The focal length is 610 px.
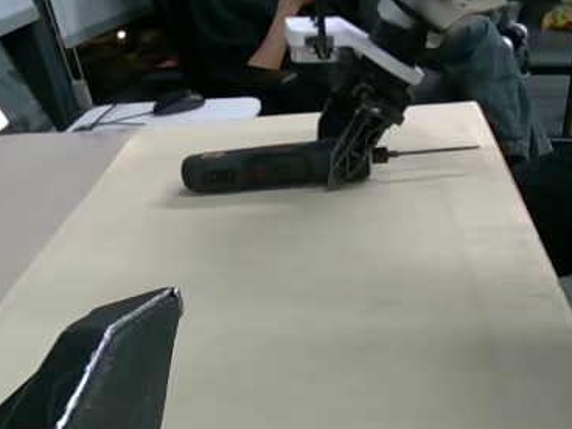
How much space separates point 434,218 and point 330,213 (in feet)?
0.28

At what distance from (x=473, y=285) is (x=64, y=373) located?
0.36m

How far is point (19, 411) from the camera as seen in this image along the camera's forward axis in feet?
0.22

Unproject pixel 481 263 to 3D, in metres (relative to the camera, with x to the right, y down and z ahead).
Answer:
(0.137, 0.034, 0.420)

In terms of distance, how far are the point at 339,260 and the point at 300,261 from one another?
0.095 ft

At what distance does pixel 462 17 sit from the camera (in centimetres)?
49.9

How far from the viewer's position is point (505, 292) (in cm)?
38.7

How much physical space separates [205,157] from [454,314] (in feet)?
0.94

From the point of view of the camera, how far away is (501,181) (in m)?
0.52

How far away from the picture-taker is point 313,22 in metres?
0.55

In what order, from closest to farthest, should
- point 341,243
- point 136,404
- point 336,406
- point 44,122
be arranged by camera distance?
point 136,404 < point 336,406 < point 341,243 < point 44,122

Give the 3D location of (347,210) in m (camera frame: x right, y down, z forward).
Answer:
(0.051, -0.003, 0.511)

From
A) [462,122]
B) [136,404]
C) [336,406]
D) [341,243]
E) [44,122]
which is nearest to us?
[136,404]

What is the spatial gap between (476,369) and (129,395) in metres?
0.29

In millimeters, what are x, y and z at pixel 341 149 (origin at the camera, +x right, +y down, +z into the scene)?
(48, -54, 529)

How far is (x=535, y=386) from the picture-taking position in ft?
1.02

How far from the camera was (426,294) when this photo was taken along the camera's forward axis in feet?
1.31

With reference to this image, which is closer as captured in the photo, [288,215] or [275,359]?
[275,359]

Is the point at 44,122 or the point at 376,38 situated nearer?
the point at 376,38

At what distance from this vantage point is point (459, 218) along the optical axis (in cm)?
47.6

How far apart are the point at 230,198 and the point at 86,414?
1.645 ft

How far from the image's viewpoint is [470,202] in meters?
0.49

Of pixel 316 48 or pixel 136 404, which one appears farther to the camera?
pixel 316 48
